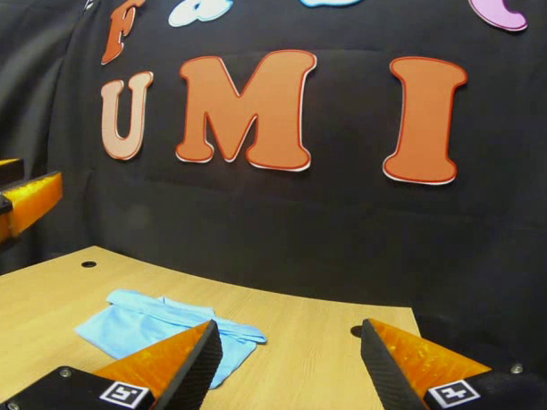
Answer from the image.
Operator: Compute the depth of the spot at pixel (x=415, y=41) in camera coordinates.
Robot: 445 millimetres.
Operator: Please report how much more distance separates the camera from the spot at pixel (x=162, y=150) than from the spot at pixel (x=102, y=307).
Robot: 192 millimetres.
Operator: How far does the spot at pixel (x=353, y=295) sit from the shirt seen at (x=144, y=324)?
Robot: 477 millimetres.
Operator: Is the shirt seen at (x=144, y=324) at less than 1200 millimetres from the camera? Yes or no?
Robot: Yes.
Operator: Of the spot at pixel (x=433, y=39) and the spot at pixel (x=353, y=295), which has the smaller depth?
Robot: The spot at pixel (x=433, y=39).
